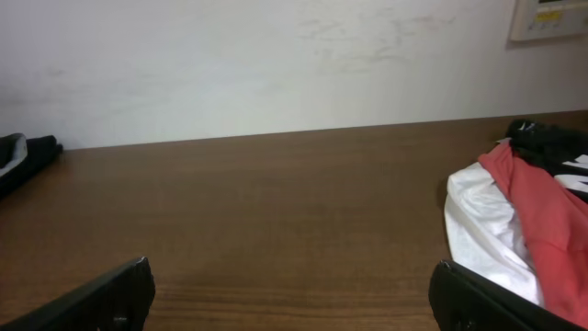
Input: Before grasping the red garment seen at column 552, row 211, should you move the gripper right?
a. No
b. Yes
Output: b.
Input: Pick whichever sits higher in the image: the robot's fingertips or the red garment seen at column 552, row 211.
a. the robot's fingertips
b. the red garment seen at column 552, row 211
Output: b.
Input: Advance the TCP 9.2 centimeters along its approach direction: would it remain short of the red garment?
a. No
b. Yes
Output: b.
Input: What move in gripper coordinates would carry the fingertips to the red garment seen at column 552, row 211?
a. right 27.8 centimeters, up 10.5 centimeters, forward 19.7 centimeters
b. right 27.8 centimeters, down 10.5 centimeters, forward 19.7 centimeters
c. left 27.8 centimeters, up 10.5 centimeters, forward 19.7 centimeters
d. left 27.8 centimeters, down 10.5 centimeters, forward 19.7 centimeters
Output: b.
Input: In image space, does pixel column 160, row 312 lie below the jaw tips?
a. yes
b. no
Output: a.
